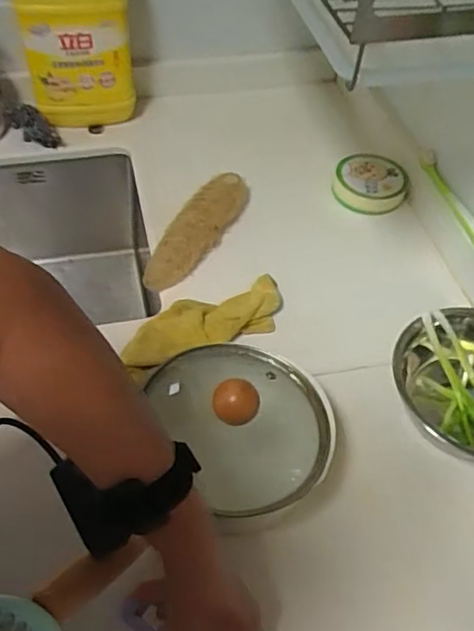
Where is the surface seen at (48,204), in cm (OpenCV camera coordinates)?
(-30.9, -18.1, 93.3)

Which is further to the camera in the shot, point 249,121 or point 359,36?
point 249,121

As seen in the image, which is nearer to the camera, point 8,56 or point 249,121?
point 8,56

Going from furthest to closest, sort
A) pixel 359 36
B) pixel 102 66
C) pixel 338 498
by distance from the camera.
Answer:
pixel 102 66
pixel 338 498
pixel 359 36

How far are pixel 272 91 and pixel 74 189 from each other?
371 millimetres

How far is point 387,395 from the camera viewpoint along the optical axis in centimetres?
60.3

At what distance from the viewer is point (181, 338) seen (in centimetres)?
63.0

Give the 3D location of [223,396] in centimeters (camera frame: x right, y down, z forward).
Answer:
(-1.1, 6.6, 45.6)

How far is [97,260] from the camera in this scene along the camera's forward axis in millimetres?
1025

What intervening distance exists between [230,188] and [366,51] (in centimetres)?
37.4

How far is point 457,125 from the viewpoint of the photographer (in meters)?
1.06

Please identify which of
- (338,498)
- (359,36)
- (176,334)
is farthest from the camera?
(176,334)

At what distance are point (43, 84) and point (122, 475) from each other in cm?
70.4

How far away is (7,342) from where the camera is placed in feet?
0.92

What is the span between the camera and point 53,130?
0.86 meters

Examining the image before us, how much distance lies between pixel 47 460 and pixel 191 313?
222 millimetres

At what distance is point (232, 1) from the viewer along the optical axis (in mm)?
950

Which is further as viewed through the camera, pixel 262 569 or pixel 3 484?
pixel 3 484

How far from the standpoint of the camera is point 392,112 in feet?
3.36

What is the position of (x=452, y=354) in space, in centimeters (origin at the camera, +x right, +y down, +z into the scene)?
(23.3, 4.3, 63.3)

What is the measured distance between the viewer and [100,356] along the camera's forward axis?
321mm

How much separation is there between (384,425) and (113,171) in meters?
0.57

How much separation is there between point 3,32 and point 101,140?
0.19 m
